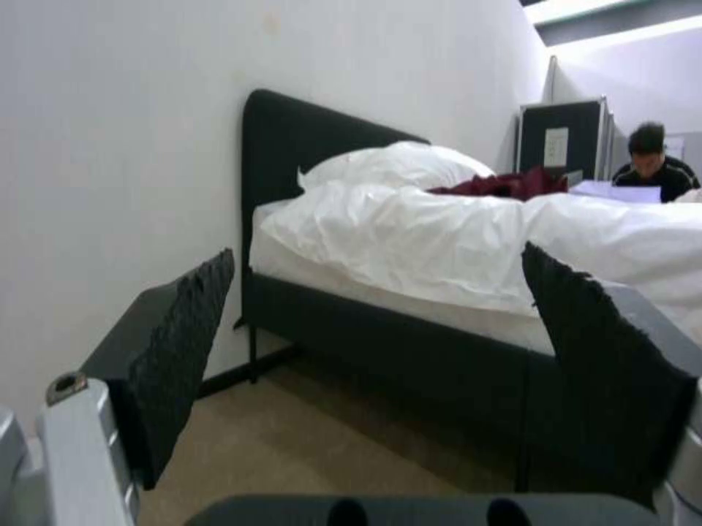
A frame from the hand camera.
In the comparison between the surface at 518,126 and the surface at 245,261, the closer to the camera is the surface at 245,261.
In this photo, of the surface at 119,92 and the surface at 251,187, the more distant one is the surface at 251,187.
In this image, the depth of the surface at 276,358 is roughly 1.4 metres.
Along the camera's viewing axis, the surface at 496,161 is 3.4 metres out.
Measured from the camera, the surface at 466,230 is 0.8 metres away.
